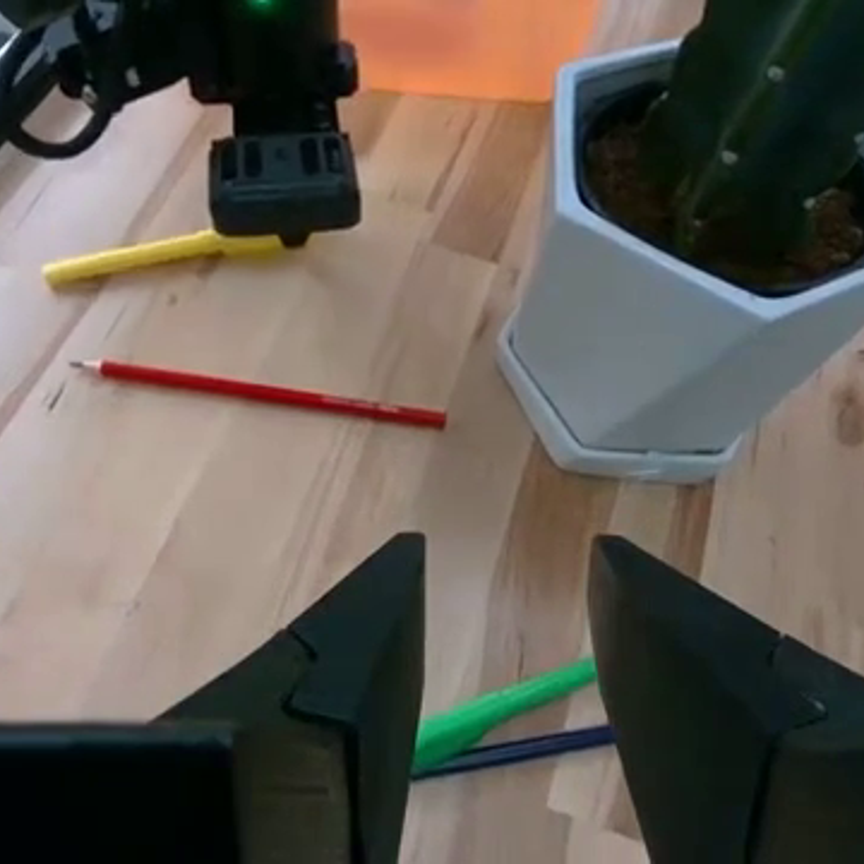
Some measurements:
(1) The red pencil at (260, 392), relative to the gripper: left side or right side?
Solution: left
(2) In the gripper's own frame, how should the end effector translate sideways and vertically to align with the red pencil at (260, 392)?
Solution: left: 10cm, then down: 5cm
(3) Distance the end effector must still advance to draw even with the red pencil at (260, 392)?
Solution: roughly 25cm
